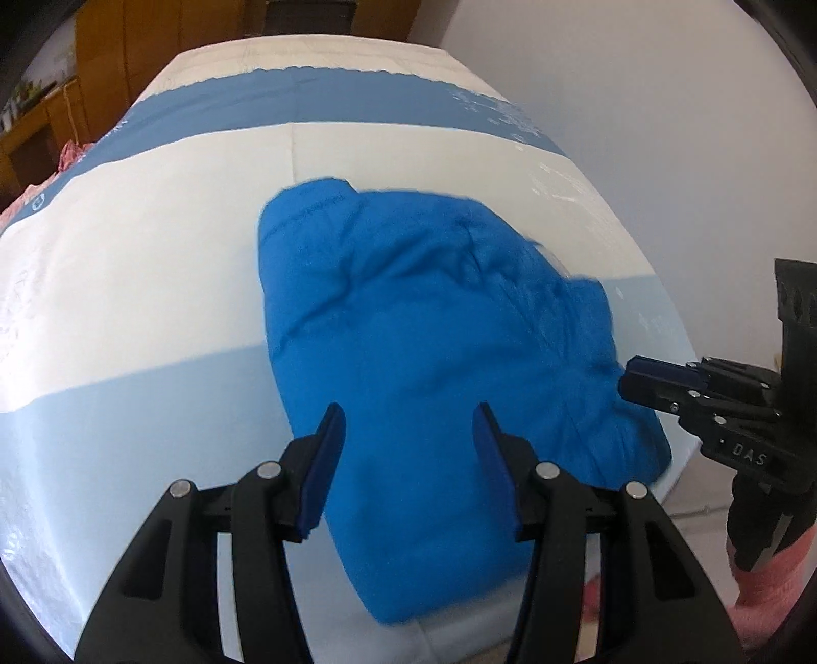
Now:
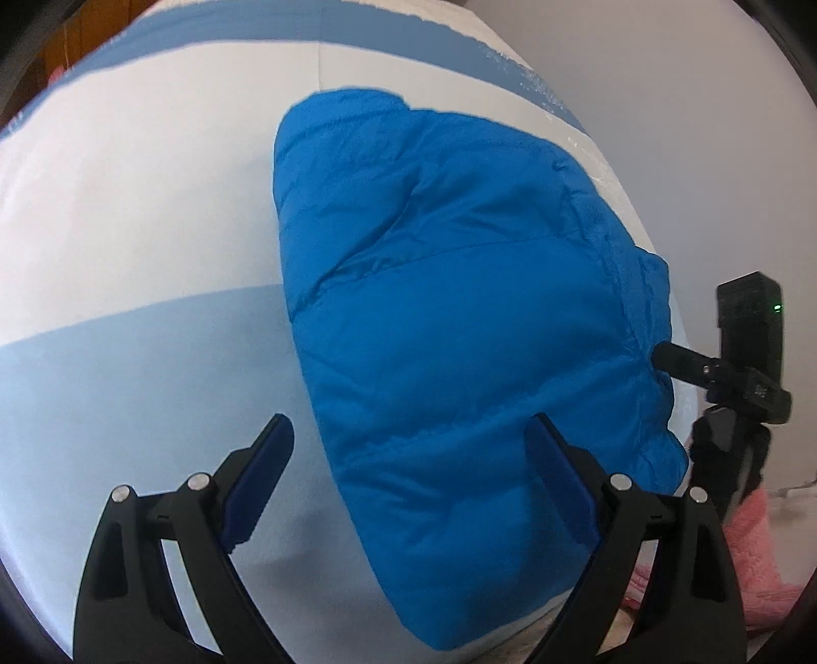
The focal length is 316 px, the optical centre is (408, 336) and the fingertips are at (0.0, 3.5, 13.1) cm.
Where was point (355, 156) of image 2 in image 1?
[308, 245]
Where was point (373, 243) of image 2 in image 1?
[323, 311]
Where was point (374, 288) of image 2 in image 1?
[326, 344]
